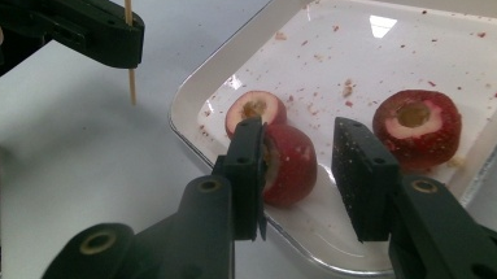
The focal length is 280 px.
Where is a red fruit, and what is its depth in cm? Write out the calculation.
Pixel: (418, 117)
Opposite edges: (394, 94), (446, 158)
Size in the image = √((446 - 394)² + (158 - 94)²) = 82 px
Real size ≈ 2.9 cm
Depth = focal length × real size / size in the image = 280 × 2.9 / 82 = 9.9 cm
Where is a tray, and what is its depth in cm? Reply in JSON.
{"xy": [378, 31], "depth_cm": 15.9}
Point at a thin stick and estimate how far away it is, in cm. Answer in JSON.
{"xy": [127, 13], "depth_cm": 12.6}
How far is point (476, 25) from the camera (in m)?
0.137
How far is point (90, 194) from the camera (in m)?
0.173
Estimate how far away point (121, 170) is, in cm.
17.5
